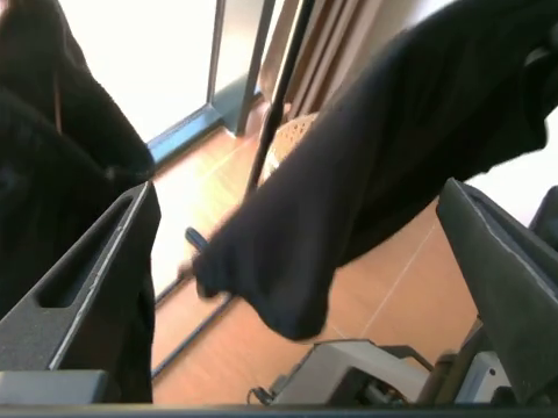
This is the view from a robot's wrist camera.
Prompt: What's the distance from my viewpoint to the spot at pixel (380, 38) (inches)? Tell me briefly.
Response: The spot at pixel (380, 38) lies at roughly 51.6in from the camera.

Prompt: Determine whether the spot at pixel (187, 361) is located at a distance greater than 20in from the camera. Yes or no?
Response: Yes.

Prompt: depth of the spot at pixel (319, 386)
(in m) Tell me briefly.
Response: The spot at pixel (319, 386) lies at roughly 1.012m from the camera.

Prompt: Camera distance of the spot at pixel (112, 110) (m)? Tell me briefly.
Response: The distance from the camera to the spot at pixel (112, 110) is 0.345m.

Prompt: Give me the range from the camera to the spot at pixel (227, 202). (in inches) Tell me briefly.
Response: Measured from the camera, the spot at pixel (227, 202) is 58.8in away.

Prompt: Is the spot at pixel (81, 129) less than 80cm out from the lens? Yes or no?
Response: Yes.

